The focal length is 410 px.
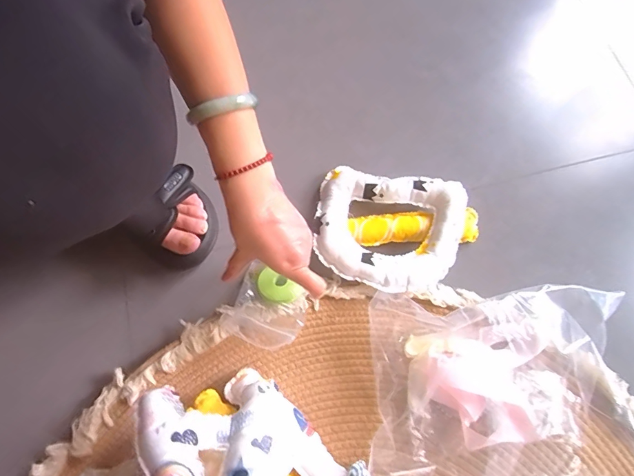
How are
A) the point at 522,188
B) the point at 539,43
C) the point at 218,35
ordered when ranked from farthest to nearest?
the point at 539,43, the point at 522,188, the point at 218,35

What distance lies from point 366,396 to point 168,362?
239mm

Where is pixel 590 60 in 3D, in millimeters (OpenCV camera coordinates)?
(491, -318, 731)

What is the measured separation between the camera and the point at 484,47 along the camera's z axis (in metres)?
0.678

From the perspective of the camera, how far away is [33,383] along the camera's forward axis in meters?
0.504

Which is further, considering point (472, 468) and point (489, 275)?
point (489, 275)

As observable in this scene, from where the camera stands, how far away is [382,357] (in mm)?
496

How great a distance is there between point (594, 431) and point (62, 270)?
68.7cm

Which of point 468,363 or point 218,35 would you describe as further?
point 468,363

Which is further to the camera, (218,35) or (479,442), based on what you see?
(479,442)

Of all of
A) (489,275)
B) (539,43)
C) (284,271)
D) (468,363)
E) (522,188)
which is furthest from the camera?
(539,43)

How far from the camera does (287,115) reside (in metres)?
0.636

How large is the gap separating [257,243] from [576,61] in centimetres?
70.9

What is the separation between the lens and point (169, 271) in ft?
1.789

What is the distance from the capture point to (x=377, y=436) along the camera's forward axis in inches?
18.51

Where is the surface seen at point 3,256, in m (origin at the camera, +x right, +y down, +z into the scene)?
(-0.424, 0.026, 0.552)

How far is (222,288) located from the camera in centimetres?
54.4

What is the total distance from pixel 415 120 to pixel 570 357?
0.400m

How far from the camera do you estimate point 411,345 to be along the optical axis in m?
0.488

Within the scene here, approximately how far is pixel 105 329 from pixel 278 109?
15.69 inches

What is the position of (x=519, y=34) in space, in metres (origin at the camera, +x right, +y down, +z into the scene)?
(0.351, -0.354, 0.709)

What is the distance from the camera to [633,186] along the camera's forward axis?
60.5cm
